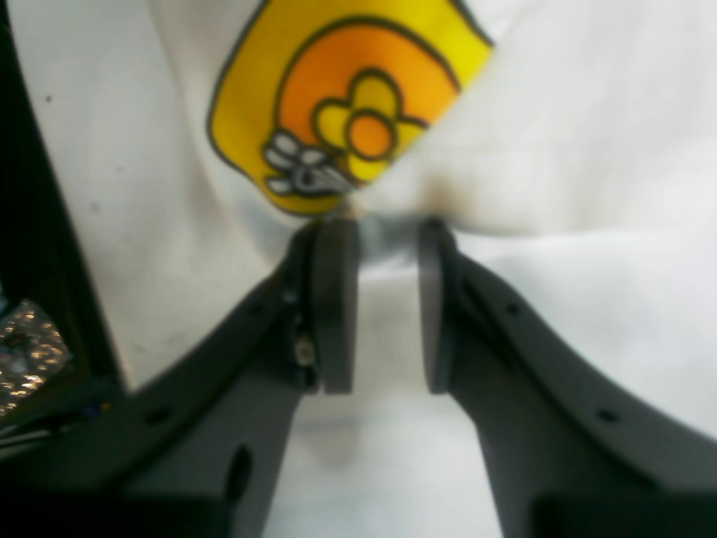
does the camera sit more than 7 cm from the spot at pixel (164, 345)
Yes

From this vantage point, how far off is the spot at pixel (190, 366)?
Around 6.9 cm.

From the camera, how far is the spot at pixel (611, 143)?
Approximately 11.4 cm.

